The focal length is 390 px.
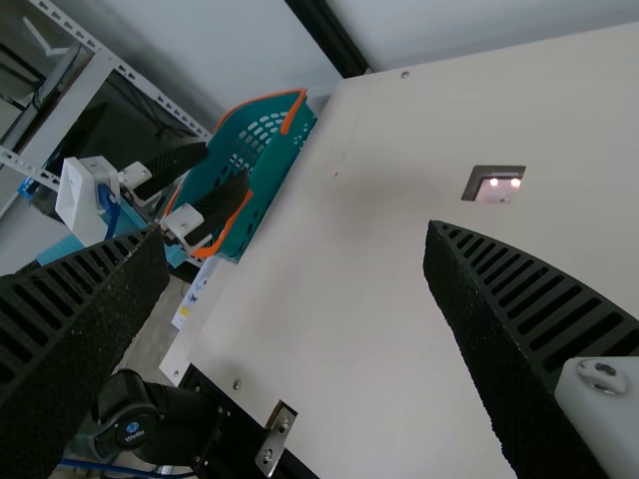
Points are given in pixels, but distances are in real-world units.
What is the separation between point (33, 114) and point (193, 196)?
0.549m

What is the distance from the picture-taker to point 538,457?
66 mm

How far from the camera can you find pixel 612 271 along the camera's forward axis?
33.8 cm

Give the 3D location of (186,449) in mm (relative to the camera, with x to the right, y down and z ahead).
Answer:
(-181, 285, 525)

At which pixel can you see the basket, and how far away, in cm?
[246, 222], 70.3 cm

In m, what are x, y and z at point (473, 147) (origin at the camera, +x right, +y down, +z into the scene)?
(0.195, -0.117, 0.497)

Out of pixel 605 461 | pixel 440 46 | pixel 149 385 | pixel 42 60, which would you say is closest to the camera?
pixel 605 461

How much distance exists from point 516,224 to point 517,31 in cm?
32.8

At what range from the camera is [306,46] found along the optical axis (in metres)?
0.813

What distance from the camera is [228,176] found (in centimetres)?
93.3

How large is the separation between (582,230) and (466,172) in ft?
0.505

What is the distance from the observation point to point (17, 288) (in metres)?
0.078

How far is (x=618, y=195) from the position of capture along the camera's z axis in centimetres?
36.4

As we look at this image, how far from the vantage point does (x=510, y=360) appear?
7.3 cm

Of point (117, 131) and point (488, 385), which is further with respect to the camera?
point (117, 131)

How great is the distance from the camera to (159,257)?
114 millimetres

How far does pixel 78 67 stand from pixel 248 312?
0.900 m

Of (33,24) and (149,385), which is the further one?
(33,24)
